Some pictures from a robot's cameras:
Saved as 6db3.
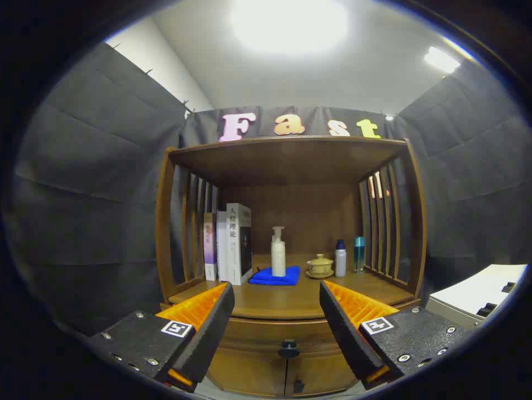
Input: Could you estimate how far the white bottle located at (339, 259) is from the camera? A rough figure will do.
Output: About 19 in from the camera.
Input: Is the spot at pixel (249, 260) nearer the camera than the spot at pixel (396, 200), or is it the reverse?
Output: That's the spot at pixel (396, 200).
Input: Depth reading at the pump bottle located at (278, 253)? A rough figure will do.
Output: Close to 20 in.
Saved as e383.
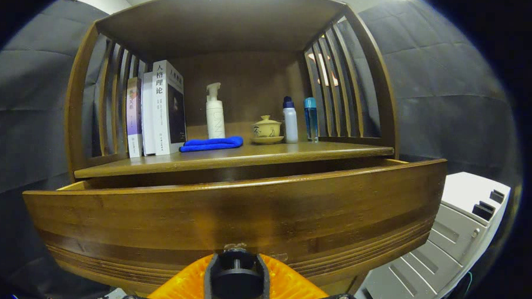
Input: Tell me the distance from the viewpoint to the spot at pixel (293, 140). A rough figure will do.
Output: 19 in.
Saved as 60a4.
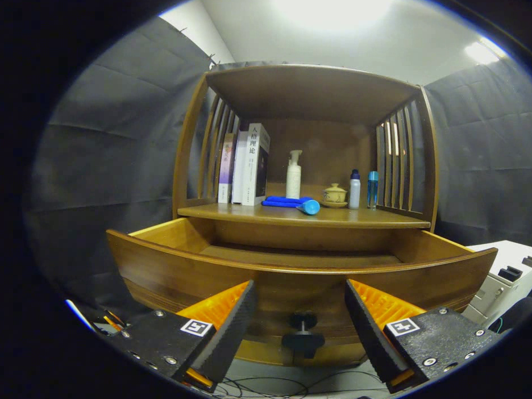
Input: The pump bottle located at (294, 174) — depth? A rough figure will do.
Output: Around 22 in.
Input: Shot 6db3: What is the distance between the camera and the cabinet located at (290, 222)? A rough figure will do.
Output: I'd say 25 in.
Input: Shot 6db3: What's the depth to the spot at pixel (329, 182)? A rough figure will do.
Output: Close to 24 in.
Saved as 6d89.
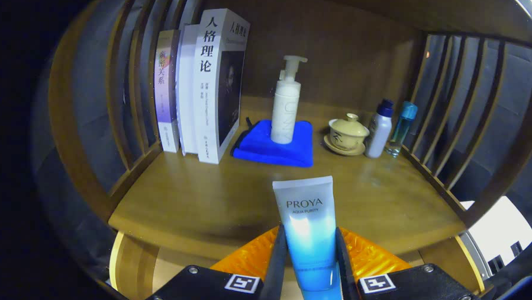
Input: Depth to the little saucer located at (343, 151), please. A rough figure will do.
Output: About 13 in from the camera.
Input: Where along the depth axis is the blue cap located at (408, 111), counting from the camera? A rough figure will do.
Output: It's 12 in away.
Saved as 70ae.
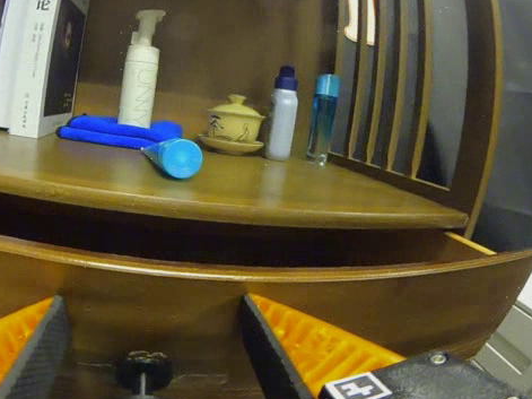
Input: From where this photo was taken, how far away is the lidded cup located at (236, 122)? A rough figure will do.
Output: I'd say 17 in.
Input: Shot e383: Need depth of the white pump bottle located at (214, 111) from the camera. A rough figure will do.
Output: About 18 in from the camera.
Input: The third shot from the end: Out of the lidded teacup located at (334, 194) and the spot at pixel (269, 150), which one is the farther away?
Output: the spot at pixel (269, 150)
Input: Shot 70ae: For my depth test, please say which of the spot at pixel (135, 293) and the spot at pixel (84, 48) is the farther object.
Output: Looks like the spot at pixel (84, 48).
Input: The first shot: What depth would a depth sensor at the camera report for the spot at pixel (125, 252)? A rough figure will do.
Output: The spot at pixel (125, 252) sits about 27 in away.
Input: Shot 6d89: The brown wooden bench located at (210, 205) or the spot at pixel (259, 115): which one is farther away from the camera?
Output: Looks like the spot at pixel (259, 115).
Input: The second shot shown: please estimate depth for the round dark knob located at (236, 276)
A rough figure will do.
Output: The round dark knob located at (236, 276) sits about 4 in away.
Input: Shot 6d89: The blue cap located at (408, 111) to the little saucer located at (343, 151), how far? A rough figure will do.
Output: Roughly 7 in in a straight line.
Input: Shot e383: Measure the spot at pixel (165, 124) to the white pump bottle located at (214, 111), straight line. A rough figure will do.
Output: Roughly 5 in.
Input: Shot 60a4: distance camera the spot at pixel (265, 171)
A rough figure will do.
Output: Approximately 24 in.
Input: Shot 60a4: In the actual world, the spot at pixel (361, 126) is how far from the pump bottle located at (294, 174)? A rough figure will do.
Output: Around 15 in.
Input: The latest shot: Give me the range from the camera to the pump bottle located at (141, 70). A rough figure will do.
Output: 16 in or so.
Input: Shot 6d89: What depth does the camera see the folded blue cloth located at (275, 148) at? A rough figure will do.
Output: It's about 13 in away.
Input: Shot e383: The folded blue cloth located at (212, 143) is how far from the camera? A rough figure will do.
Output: I'd estimate 16 in.
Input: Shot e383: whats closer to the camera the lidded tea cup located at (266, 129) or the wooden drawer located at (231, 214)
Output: The wooden drawer is in front.
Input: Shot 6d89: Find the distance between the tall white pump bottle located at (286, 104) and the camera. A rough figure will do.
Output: Roughly 12 in from the viewpoint.
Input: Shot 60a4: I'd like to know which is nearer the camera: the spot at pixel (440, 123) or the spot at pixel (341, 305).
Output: The spot at pixel (341, 305), I think.
